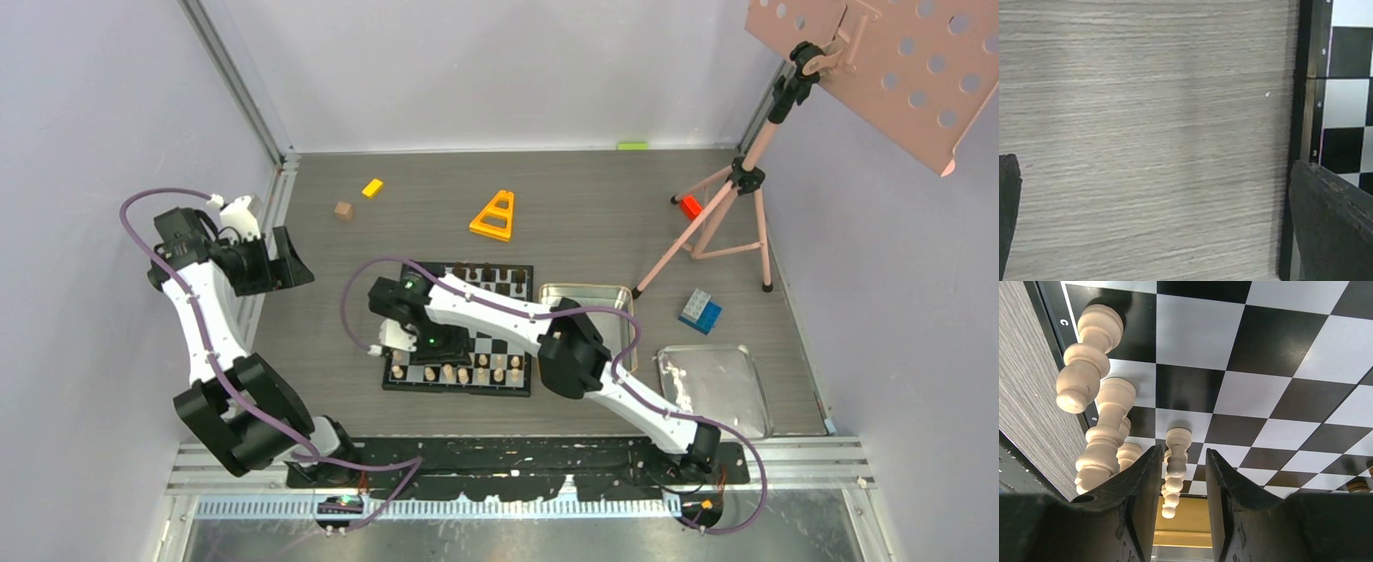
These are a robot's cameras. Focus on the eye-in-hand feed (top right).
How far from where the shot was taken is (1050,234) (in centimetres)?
32.3

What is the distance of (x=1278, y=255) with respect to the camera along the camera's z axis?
0.384 meters

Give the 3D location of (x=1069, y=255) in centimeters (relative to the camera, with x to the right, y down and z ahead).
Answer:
(-7.1, 6.8, 33.0)

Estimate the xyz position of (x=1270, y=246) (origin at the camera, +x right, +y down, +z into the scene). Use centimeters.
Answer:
(5.7, 7.1, 38.0)

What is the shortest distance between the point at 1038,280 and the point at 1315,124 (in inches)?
7.71

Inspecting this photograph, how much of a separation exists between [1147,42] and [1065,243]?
0.424ft

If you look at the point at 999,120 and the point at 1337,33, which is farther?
the point at 1337,33

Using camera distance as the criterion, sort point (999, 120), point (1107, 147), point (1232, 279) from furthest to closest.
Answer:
point (1232, 279), point (1107, 147), point (999, 120)

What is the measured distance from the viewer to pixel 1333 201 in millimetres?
116

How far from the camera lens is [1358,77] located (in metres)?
0.353

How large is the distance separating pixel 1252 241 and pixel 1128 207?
93 mm

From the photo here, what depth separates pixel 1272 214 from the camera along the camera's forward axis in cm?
37.5

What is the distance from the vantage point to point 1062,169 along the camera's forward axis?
0.316 m

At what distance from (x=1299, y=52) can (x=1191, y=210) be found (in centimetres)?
12.2

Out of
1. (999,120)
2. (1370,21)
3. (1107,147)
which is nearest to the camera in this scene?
(999,120)

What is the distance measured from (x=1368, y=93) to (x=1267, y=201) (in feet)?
0.316

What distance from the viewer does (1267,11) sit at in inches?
13.26

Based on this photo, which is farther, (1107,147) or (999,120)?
(1107,147)

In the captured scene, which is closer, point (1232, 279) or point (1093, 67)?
point (1093, 67)

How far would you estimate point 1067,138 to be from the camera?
31.2cm

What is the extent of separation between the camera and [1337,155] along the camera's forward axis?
14.22 inches

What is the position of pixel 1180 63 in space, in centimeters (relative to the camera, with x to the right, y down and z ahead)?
(-0.3, -4.6, 32.5)

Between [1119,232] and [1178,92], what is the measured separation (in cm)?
9.3
